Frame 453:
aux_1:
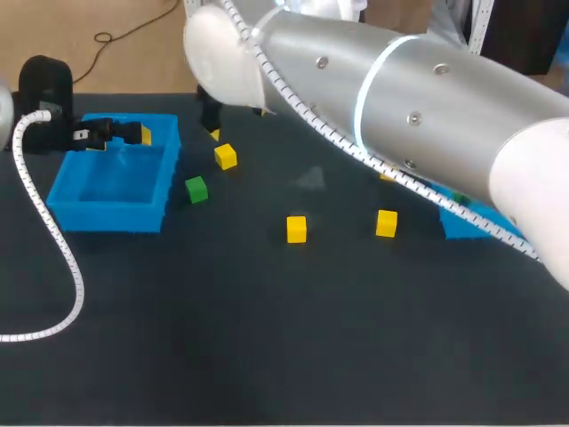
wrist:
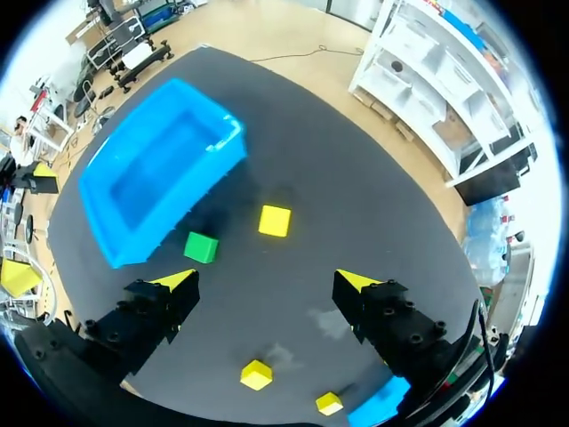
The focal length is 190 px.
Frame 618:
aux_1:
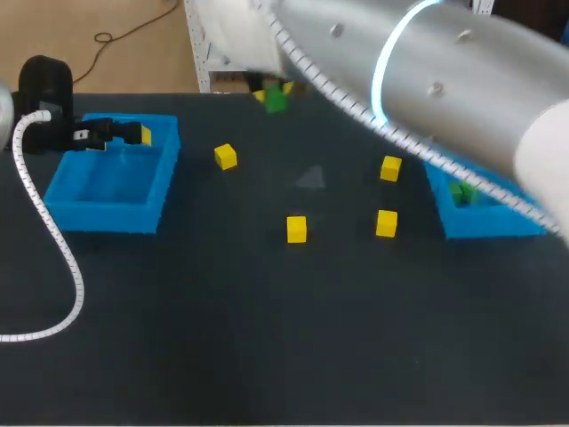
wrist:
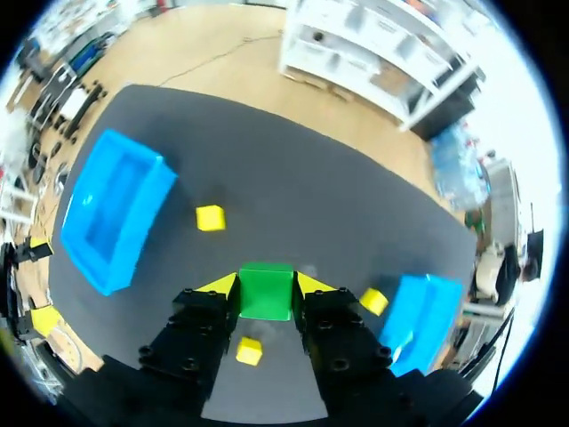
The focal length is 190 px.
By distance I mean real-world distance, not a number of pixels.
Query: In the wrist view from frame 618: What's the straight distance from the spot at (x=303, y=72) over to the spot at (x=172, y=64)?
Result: Approx. 122.7 centimeters
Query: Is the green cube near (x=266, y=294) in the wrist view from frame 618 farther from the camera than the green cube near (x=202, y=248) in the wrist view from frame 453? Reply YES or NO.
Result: NO
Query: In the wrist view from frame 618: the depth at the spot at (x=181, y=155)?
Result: Approx. 28.6 centimeters
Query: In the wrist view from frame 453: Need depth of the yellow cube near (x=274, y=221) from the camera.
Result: Approx. 20.5 centimeters
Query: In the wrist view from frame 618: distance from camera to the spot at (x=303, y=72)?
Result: Approx. 117.4 centimeters
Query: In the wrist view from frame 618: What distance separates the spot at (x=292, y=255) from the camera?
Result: Approx. 27.0 centimeters
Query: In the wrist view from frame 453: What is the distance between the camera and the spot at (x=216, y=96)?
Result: Approx. 27.8 centimeters
